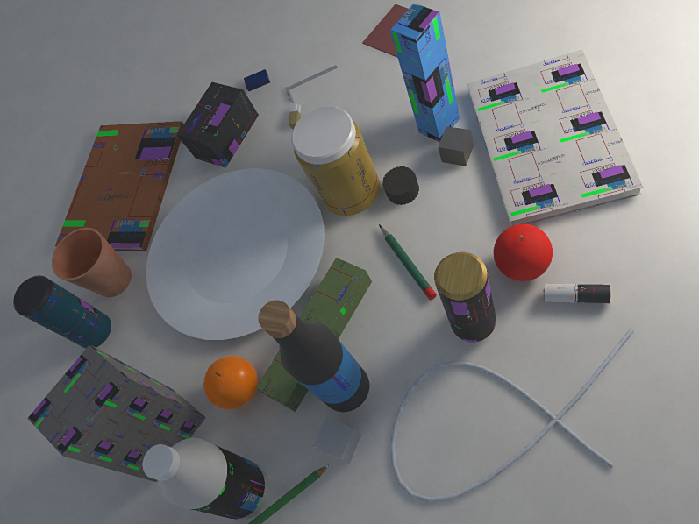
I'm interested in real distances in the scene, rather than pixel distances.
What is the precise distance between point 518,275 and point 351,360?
0.214 metres

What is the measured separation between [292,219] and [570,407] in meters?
0.427

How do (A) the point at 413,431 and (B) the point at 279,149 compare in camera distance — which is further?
(B) the point at 279,149

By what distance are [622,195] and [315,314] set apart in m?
0.394

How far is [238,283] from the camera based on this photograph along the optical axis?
2.857 ft

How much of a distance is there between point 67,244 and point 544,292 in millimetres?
627

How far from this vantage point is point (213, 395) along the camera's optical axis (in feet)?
2.475

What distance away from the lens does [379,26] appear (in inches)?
39.94

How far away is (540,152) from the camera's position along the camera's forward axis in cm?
82.0

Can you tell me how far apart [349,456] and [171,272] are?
36.5 centimetres

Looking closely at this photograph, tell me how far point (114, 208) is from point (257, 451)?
447 mm

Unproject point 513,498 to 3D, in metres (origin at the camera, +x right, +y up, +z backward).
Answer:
(0.169, -0.243, -0.668)

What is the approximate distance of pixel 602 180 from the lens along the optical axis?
0.780 meters

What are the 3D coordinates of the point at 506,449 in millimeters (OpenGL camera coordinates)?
(167, -199, -691)

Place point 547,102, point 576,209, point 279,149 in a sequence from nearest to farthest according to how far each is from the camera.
point 576,209, point 547,102, point 279,149

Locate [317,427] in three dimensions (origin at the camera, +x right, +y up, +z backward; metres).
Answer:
(-0.038, -0.193, -0.758)

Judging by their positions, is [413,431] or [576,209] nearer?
[413,431]

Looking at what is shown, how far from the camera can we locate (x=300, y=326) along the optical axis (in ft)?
1.942

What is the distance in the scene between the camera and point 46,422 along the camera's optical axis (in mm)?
651

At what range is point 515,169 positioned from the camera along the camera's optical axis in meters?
0.819

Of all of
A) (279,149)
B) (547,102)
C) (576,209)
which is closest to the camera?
(576,209)

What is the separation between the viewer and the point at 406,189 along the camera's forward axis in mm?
840

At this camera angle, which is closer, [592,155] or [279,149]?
[592,155]
